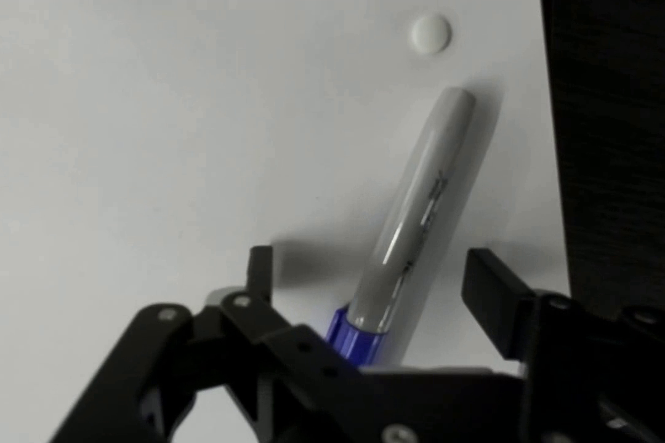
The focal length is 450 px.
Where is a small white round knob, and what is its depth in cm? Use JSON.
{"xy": [431, 31], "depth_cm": 15.1}
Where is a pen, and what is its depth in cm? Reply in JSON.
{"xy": [362, 319], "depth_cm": 16.3}
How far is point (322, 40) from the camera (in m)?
0.15
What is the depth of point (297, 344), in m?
0.09
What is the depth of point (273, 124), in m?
0.16
